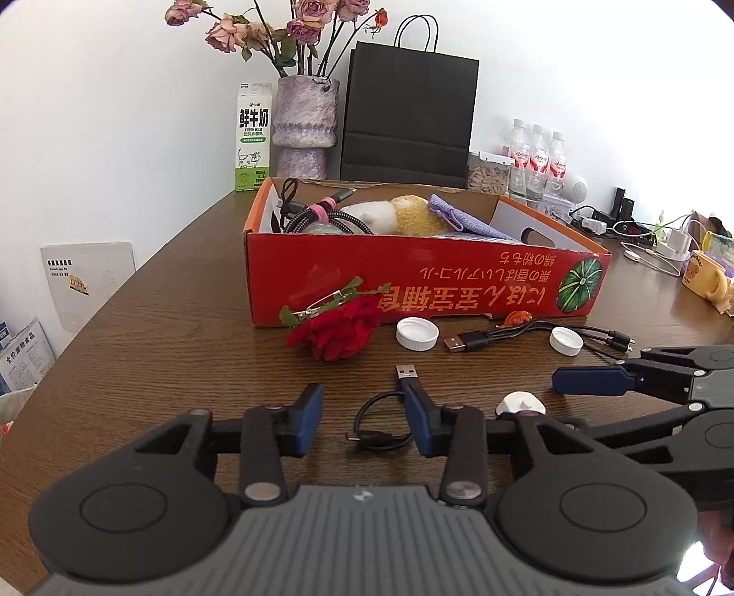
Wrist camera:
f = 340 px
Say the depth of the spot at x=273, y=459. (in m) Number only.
0.071

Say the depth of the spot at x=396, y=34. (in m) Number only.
0.582

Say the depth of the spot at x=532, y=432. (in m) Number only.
0.082

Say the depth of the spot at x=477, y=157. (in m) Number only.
0.642

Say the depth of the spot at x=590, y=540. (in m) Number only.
0.038

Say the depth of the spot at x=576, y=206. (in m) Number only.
0.764

